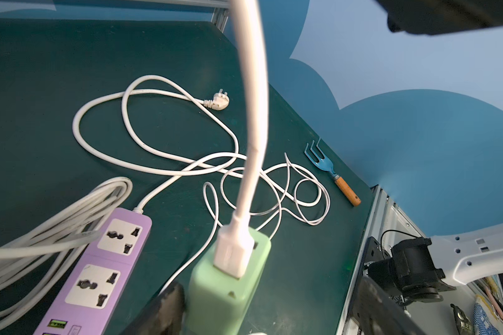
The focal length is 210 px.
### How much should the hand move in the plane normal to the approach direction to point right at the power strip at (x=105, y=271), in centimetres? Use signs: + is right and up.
[-17.2, -10.2]

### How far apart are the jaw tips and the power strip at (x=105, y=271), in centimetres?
21.8

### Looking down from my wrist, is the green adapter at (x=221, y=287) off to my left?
Yes.

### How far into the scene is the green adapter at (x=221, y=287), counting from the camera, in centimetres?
7.7

